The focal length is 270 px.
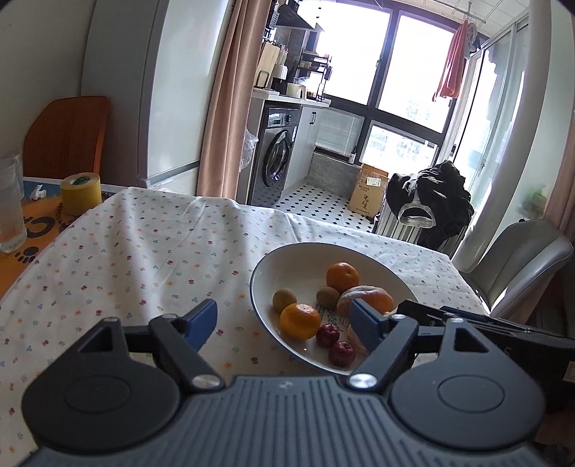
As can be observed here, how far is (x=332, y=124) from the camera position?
2.652m

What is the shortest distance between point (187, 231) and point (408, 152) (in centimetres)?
268.6

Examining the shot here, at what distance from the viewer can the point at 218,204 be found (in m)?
0.484

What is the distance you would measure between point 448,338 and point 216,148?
3.979ft

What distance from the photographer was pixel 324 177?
2.804 meters

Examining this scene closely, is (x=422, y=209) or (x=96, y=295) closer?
(x=96, y=295)

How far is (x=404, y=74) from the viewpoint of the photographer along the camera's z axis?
2.082 m

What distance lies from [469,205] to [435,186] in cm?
20.1

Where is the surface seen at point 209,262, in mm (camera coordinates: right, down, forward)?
(-98, 30, 341)

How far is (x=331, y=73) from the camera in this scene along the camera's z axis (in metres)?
2.414

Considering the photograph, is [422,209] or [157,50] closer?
[157,50]

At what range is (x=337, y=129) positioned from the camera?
2666mm

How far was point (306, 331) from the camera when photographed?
0.815ft

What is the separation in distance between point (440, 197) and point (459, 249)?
352 mm

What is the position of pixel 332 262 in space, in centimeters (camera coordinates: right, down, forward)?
(6.5, 3.1, 35.6)

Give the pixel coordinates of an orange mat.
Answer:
[32,230]

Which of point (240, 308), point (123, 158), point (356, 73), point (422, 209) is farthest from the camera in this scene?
point (356, 73)

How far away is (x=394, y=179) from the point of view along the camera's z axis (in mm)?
1146
